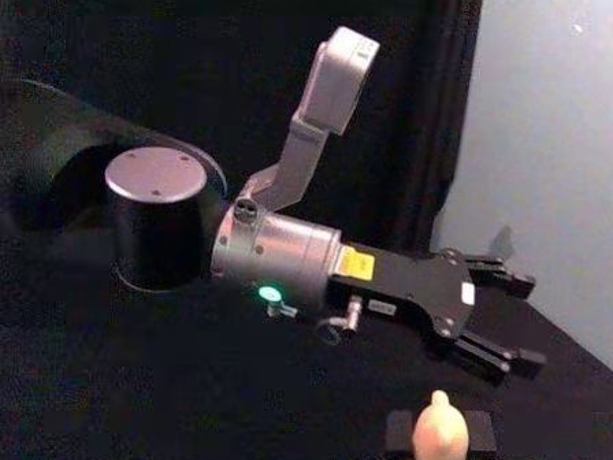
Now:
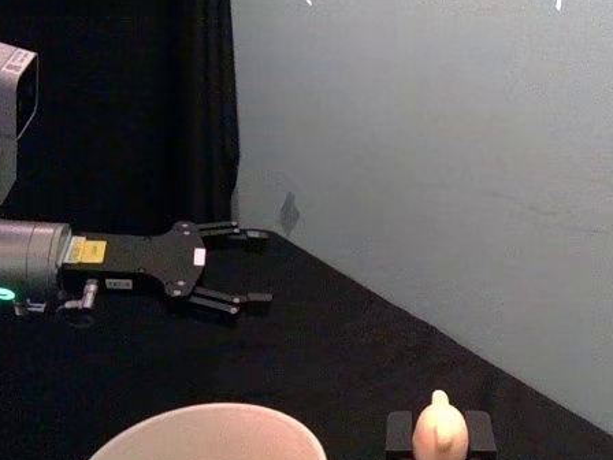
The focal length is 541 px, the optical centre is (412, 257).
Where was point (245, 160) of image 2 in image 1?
[460, 184]
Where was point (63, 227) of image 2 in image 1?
[338, 234]
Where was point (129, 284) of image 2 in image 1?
[392, 309]
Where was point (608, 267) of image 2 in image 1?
out of view
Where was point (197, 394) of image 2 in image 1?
hidden
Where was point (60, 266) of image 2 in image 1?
[330, 276]
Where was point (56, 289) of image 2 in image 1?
[319, 299]
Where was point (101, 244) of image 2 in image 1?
[370, 259]
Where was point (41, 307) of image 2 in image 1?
[292, 312]
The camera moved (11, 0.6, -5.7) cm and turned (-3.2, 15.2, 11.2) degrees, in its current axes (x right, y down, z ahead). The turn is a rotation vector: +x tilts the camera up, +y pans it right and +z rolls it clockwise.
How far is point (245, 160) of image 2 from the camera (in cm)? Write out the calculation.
In image 1: (460, 184)
Lens distortion: small
Without the rotation = (460, 184) rotated by (3.2, -15.2, -11.2) degrees = (297, 158)
Disparity in x = 297 - 245 = 52 px
Pixels from centre = 297 - 412 = -115 px
Depth = (focal length * move right - pixels from centre * move ahead) / disparity = (541 * 11 - (-115) * (-5.7)) / 52 = (5951 - 655.5) / 52 = 5295.5 / 52 = 101.8 cm
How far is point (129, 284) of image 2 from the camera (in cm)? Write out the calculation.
In image 1: (392, 309)
Lens distortion: small
Without the rotation = (392, 309) rotated by (3.2, -15.2, -11.2) degrees = (253, 298)
Disparity in x = 253 - 129 = 124 px
Pixels from centre = 253 - 412 = -159 px
Depth = (focal length * move right - pixels from centre * move ahead) / disparity = (541 * 11 - (-159) * (-5.7)) / 124 = (5951 - 906.3) / 124 = 5044.7 / 124 = 40.7 cm
